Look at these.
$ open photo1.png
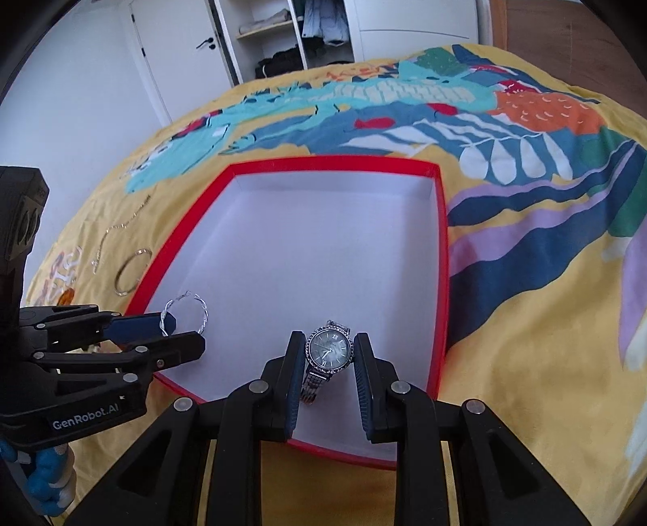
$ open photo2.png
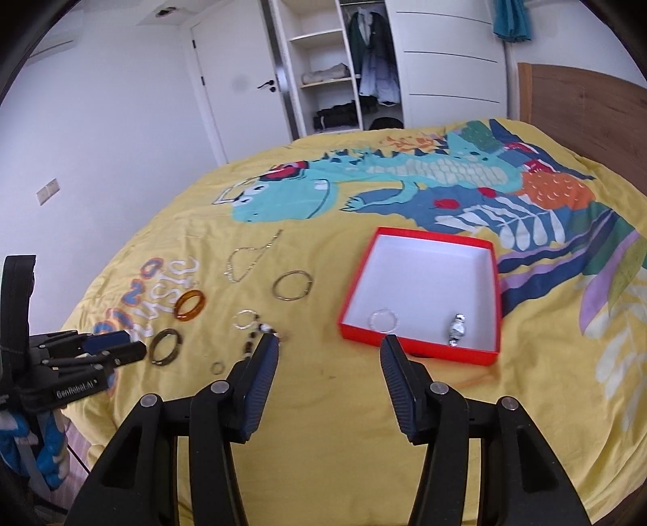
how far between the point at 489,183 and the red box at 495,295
44.5cm.
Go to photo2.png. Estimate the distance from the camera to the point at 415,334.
30.9cm.
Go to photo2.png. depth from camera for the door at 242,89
162.3cm.
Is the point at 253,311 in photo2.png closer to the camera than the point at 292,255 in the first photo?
No.
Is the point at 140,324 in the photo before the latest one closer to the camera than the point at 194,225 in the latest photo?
Yes.
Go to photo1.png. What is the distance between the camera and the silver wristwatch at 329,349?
12.4cm.
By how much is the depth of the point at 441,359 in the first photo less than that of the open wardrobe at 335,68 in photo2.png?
119.7cm.
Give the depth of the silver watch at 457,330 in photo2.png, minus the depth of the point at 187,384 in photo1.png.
14.6cm.
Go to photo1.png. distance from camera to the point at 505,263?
13.1cm.
